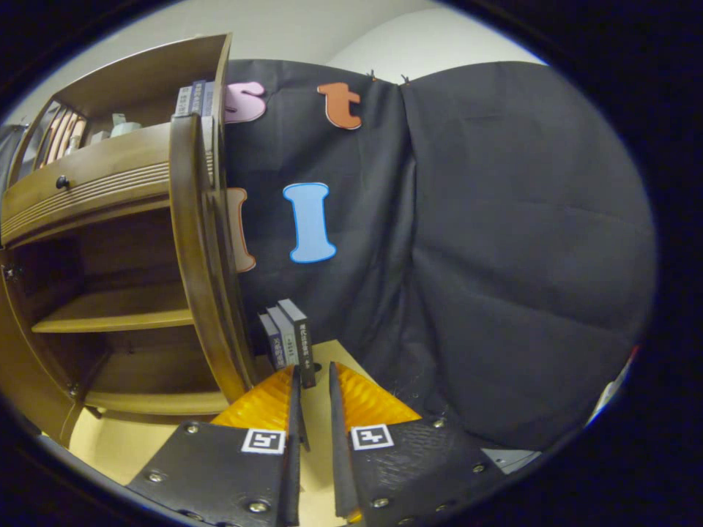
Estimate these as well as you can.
Operator: Estimate the distance from the camera to the surface at x=112, y=327. Use m. Answer in JSON.
Robot: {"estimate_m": 0.234}
Operator: Is the surface at x=400, y=139 set back farther from the camera than the surface at x=310, y=145? Answer in JSON.
Robot: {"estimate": true}
Operator: In this image, which is closer: the surface at x=389, y=263 or the surface at x=211, y=159? Answer in JSON.
Robot: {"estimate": "surface at x=211, y=159"}
Operator: Work out how far the surface at x=155, y=405 is from the camera's viewpoint. Use m. Answer in JSON.
Robot: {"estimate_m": 0.345}
